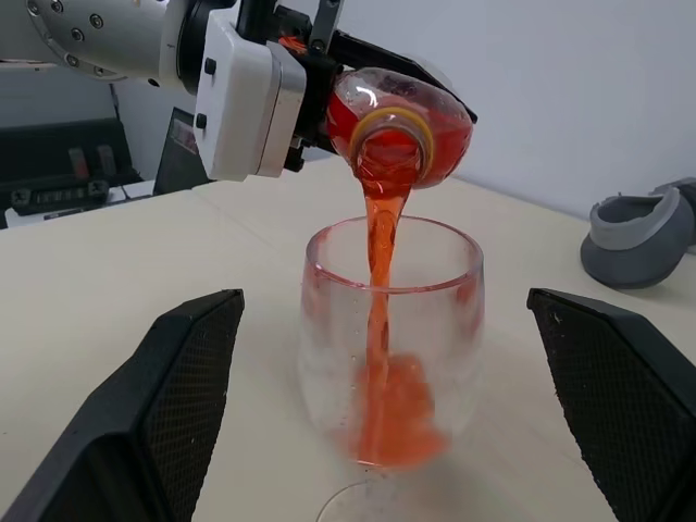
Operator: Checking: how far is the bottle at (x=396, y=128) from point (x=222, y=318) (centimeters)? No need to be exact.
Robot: 10 cm
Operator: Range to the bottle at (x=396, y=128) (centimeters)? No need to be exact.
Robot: 16 cm
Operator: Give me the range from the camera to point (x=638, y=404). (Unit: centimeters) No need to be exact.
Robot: 7 cm
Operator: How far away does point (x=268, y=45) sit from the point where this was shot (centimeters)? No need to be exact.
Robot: 15 cm
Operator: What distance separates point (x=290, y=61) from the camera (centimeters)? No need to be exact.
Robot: 15 cm
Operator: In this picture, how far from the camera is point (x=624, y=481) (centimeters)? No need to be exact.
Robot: 7 cm
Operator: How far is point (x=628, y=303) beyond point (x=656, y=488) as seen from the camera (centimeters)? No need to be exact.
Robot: 37 cm
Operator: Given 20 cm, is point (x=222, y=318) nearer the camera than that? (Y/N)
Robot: Y
